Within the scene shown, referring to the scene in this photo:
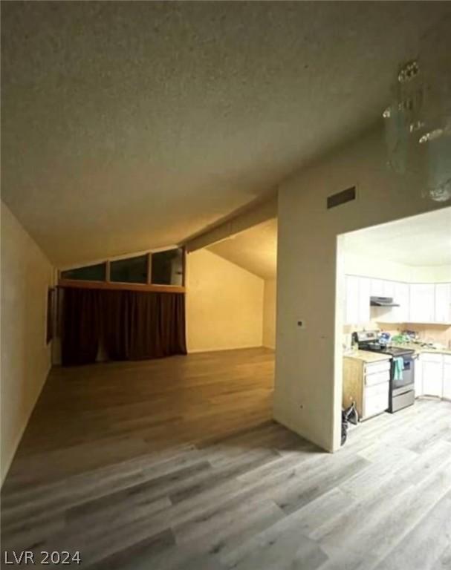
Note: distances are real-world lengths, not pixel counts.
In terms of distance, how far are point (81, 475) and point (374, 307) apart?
15.6 feet

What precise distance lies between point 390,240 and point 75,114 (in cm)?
346

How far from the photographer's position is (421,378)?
14.0ft

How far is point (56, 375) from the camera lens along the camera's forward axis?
5316 mm

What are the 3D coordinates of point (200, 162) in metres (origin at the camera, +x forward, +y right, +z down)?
(2.13, -0.20, -0.99)

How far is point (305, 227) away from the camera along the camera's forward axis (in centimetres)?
307

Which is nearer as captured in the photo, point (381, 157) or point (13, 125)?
point (13, 125)

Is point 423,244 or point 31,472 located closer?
point 31,472

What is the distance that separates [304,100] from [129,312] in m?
6.26

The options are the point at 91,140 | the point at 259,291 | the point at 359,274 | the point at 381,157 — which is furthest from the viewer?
the point at 259,291

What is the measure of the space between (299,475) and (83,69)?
10.1ft

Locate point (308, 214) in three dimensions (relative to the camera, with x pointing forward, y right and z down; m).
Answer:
(3.02, 0.95, -0.81)

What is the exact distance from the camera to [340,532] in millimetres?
1752

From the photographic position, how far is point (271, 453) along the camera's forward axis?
2658 millimetres

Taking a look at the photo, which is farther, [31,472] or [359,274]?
[359,274]

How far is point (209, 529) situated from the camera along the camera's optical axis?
1.76 meters

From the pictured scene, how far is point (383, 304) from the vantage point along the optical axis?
14.2 ft

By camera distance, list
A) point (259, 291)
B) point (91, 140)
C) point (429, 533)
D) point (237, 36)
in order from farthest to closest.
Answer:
point (259, 291) → point (429, 533) → point (91, 140) → point (237, 36)

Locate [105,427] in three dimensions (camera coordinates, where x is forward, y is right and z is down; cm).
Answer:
(318, -145, 172)

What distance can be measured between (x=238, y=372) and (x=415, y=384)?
3.12m

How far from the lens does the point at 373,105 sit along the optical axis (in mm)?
1907

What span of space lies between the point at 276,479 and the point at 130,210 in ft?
9.98

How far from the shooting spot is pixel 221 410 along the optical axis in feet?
12.1
